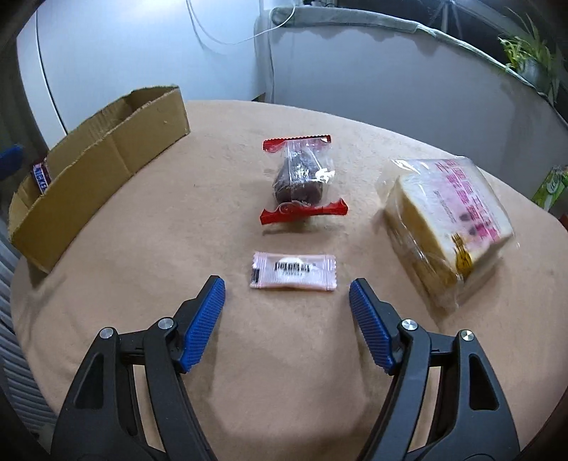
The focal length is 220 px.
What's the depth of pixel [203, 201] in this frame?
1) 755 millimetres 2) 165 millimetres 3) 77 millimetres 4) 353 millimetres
2
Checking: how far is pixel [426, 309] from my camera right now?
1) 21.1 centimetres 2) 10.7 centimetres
2
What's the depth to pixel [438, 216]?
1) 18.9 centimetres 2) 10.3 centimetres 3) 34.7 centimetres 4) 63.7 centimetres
2
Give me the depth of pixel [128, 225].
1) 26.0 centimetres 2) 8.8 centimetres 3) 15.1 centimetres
3
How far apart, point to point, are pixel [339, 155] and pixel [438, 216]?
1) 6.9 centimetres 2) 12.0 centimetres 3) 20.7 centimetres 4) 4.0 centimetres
2
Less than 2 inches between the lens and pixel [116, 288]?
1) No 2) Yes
1
